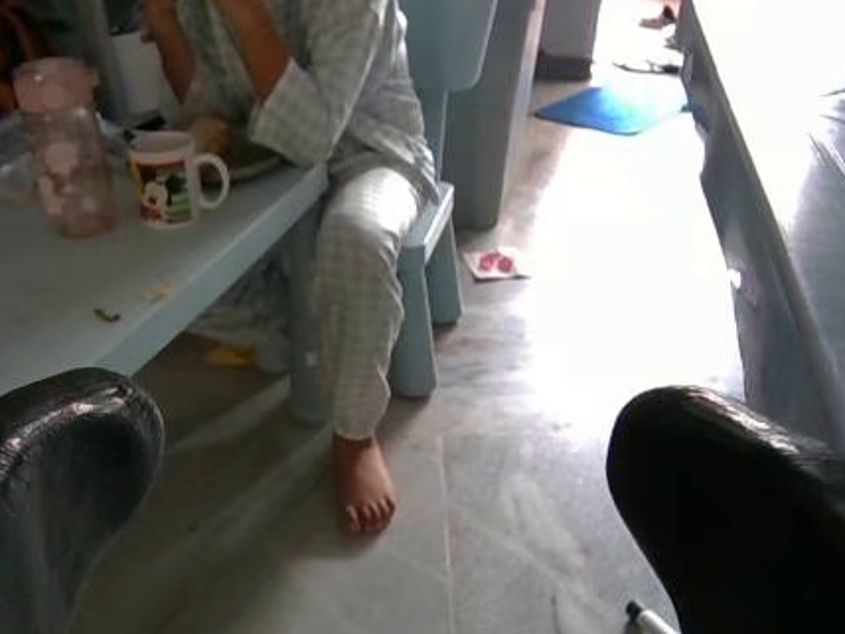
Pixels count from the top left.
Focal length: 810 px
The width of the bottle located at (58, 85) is 7.9 cm.
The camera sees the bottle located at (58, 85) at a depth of 86.8 cm.
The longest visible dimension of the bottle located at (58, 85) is 19.6 cm.
